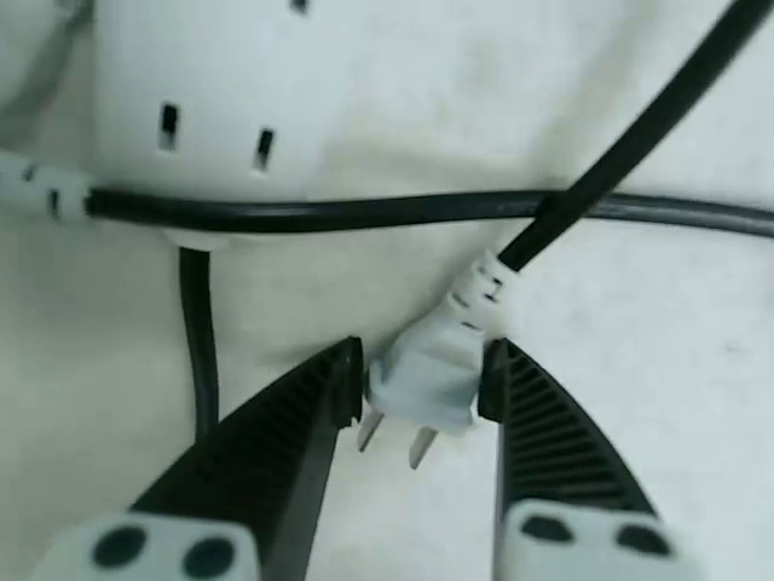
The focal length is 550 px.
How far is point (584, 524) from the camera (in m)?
0.075
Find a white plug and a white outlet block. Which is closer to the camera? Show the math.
White plug: pixel (426, 378), depth ≈ 11.7 cm
White outlet block: pixel (221, 96), depth ≈ 7.0 cm
Comparison: 7.0 < 11.7
Answer: white outlet block
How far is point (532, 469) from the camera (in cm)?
8.9
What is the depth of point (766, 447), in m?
0.142
